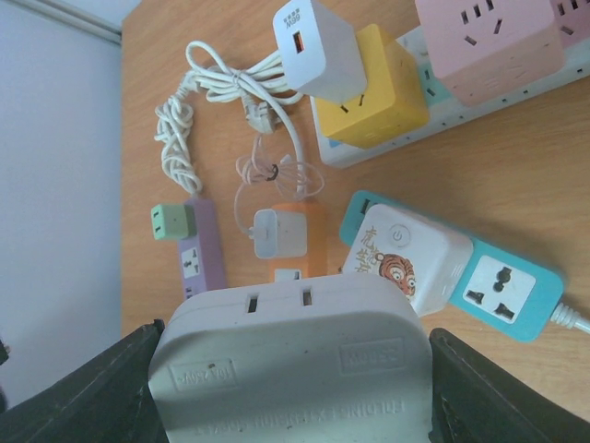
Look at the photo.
**Question:** ok so the point at (x=455, y=346) and the point at (x=80, y=239), which one is further away from the camera in this shot
**Answer:** The point at (x=80, y=239).

**Question:** Could you figure out which of the point at (x=246, y=82) and the point at (x=219, y=352) is farther away?
**Answer:** The point at (x=246, y=82).

**Question:** How far does the point at (x=483, y=129) lie from the point of view of this shot (inches)? A rough figure will do. Write numbers in words.
**Answer:** Eleven inches.

**Question:** Which lies at the greater depth: the point at (x=94, y=240) or the point at (x=550, y=293)?
**Answer:** The point at (x=94, y=240).

**Question:** What is the true 3D distance from the point at (x=246, y=82) to the point at (x=80, y=239) (inches)? A rough figure will do. Write numbers in words.
**Answer:** Eighteen inches.

